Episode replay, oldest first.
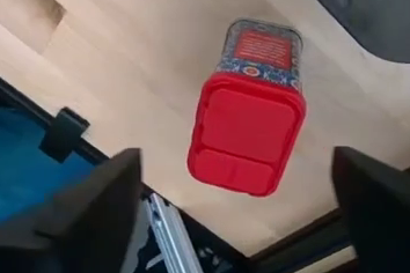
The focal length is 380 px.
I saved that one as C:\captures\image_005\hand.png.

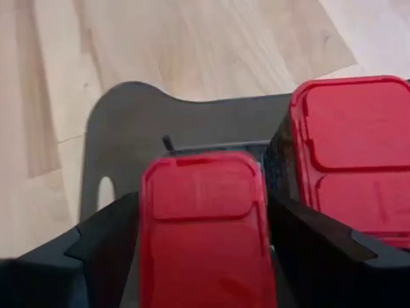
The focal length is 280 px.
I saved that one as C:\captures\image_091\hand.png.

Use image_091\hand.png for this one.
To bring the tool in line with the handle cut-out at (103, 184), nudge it left.
